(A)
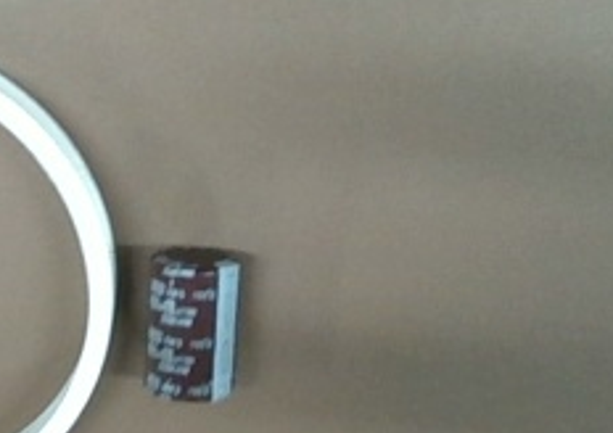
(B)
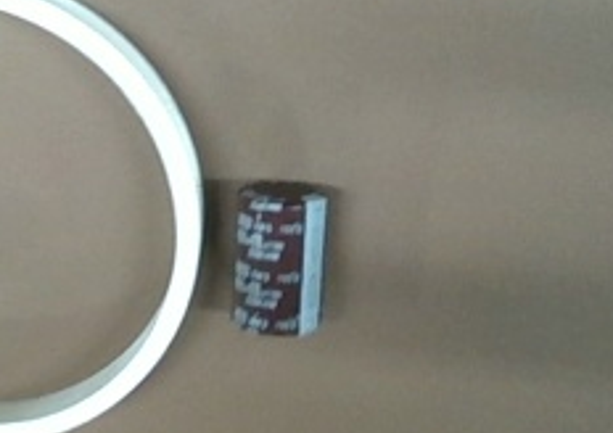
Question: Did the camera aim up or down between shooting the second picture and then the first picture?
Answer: up

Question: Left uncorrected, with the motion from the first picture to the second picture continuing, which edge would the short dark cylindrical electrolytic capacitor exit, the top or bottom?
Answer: top

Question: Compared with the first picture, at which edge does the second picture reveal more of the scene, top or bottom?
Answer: bottom

